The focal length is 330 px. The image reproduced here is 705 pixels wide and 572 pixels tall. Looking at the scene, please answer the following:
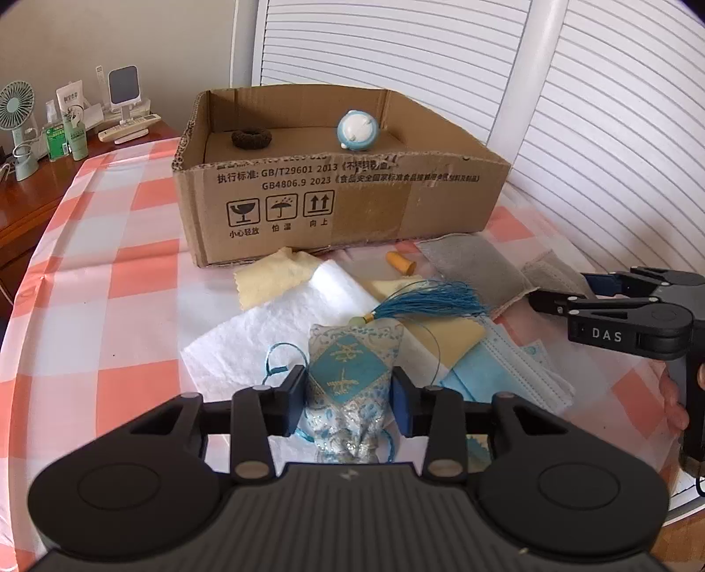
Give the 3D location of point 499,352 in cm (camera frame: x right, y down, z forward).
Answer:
(9.0, 3.4, 18.0)

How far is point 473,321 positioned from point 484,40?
480 millimetres

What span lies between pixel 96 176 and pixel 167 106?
0.626 metres

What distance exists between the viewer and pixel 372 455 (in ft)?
0.411

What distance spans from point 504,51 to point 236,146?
0.425m

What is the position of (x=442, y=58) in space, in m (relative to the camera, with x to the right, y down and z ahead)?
(0.161, -0.410, 0.441)

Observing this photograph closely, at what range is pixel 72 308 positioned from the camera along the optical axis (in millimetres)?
171

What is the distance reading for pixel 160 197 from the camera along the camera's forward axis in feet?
0.885

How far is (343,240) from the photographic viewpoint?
240mm

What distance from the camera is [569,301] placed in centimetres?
19.3

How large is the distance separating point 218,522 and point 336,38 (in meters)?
0.795

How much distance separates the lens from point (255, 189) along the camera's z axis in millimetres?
183

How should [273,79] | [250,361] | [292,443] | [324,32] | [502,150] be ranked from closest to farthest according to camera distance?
1. [292,443]
2. [250,361]
3. [502,150]
4. [324,32]
5. [273,79]

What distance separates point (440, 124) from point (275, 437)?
33.4 cm

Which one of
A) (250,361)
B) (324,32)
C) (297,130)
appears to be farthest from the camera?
(324,32)

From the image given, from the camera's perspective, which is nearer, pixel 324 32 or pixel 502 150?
pixel 502 150

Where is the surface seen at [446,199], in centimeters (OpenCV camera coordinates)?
(7.6, -7.5, 24.3)

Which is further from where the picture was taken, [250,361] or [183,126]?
[183,126]

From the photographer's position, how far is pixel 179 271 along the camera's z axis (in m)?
0.212

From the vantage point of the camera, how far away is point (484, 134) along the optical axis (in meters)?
0.466

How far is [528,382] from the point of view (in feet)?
0.508

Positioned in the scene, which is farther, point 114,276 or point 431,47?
point 431,47

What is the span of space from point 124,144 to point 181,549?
2.238 feet
